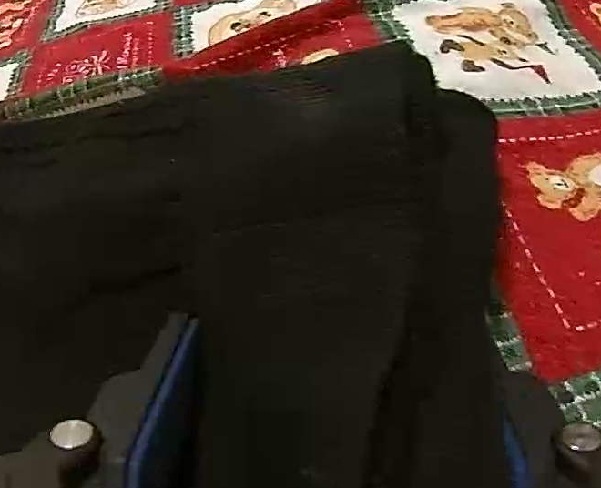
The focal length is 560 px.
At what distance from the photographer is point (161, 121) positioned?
16.8 cm

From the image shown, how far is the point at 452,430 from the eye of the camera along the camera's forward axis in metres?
0.101

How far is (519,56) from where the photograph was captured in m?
0.205

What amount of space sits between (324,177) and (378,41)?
0.352 feet

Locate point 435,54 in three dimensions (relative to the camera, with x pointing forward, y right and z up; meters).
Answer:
(0.207, 0.053, 0.074)

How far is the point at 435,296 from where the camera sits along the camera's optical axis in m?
0.120

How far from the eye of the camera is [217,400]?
0.110 meters

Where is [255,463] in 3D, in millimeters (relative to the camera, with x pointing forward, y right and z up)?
(101, -9, -42)

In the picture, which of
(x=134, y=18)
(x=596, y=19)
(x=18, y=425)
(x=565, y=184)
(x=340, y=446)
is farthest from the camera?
(x=134, y=18)

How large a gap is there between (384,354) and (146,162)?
94mm

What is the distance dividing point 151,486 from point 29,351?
0.290 feet

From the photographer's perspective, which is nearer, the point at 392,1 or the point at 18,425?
the point at 18,425

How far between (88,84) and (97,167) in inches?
3.91

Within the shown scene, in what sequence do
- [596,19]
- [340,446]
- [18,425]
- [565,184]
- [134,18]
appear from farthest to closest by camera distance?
[134,18]
[596,19]
[565,184]
[18,425]
[340,446]

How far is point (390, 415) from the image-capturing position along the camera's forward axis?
4.08 inches

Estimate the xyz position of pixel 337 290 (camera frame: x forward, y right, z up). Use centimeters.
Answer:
(12.1, 0.8, -1.0)

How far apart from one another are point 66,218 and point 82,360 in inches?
1.79

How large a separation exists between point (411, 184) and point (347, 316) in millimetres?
37

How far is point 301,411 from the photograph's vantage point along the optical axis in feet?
0.349

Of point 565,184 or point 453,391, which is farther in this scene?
point 565,184

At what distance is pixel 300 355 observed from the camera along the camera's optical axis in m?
0.114

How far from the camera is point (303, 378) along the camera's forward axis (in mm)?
111

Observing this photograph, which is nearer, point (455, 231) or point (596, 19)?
point (455, 231)
